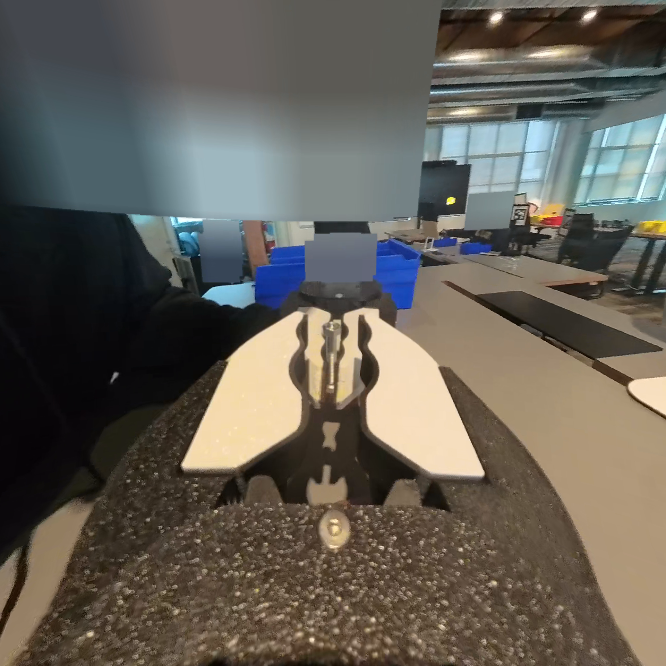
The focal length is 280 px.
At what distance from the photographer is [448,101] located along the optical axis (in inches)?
182.52

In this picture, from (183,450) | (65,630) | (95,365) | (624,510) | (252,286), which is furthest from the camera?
(252,286)

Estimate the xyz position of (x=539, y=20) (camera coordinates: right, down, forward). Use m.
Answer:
(2.337, -3.529, 3.157)

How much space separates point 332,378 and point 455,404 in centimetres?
8.8

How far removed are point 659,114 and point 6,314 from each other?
28.062 ft

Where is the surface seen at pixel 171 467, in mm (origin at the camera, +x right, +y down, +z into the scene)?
(-35, 30, 62)

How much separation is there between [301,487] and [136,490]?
175 millimetres

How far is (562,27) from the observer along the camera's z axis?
11.871 feet

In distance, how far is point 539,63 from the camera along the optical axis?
12.817 feet

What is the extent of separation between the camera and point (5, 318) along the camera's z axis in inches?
7.78

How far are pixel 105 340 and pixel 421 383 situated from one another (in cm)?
35.2

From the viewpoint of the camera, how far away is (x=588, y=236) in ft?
11.163

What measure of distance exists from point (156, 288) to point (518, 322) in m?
0.535

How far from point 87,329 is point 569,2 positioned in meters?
3.703

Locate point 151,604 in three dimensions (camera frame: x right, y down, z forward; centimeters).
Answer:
(-2.6, 3.9, 4.0)

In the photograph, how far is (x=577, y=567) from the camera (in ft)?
0.156

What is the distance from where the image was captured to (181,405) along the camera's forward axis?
0.249ft

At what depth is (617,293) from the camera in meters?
3.638

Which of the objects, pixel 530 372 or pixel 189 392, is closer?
pixel 189 392

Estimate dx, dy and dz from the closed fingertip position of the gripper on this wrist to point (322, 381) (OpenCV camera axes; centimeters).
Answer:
(-0.5, 3.8, 1.3)

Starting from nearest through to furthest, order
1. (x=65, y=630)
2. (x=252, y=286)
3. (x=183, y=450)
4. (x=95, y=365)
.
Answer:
(x=65, y=630)
(x=183, y=450)
(x=95, y=365)
(x=252, y=286)

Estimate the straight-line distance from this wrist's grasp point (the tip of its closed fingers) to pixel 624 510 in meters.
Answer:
0.228

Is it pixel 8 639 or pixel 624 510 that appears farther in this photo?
pixel 624 510

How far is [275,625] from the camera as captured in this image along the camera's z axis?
0.127ft

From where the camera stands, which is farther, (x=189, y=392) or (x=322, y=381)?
(x=322, y=381)

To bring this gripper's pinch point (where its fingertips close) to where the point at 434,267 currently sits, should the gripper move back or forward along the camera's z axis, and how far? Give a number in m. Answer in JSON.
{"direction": "forward", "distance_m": 0.648}

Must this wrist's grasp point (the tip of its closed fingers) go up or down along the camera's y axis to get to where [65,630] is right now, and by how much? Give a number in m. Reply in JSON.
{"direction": "down", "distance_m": 0.054}
